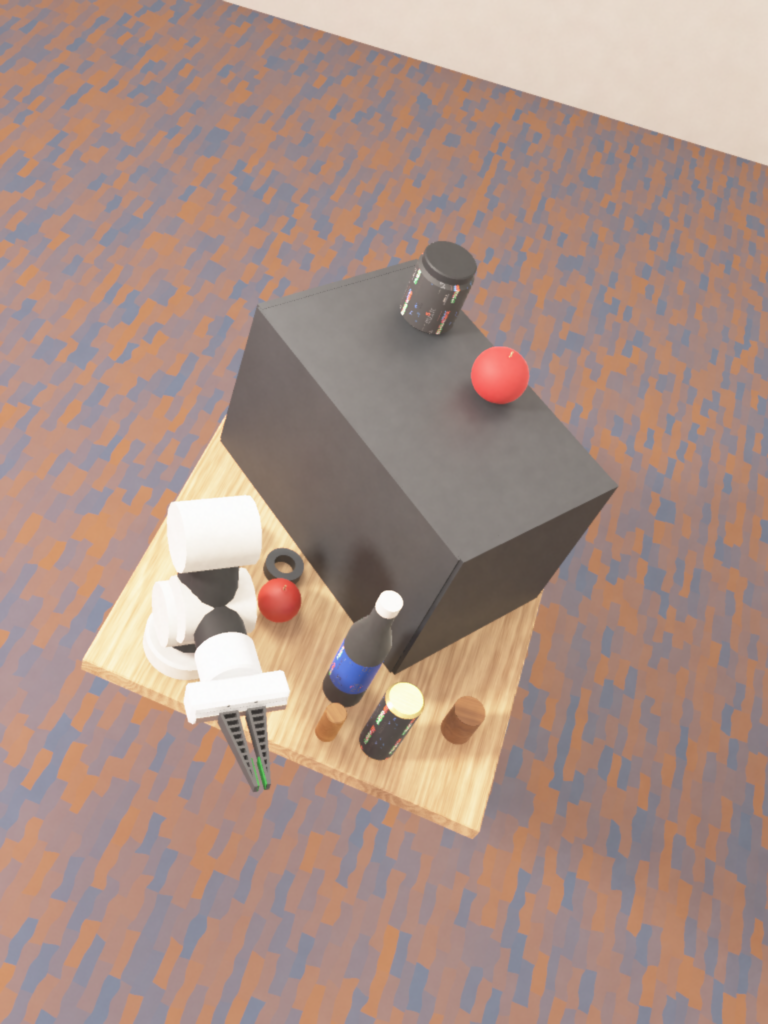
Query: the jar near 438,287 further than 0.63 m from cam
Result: yes
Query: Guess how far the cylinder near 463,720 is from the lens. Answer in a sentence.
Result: Looking through the camera, the cylinder near 463,720 is about 1.55 m away.
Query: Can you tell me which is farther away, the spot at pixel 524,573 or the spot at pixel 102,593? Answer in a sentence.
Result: When the spot at pixel 524,573 and the spot at pixel 102,593 are compared by camera distance, the farther is the spot at pixel 102,593.
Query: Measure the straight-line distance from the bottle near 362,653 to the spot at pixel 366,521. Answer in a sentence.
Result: The bottle near 362,653 and the spot at pixel 366,521 sit about 0.19 m from each other.
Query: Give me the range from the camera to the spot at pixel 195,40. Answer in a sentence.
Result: The camera sees the spot at pixel 195,40 at a depth of 3.76 m.
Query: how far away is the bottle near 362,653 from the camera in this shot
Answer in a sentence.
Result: The camera is separated from the bottle near 362,653 by 1.47 m.
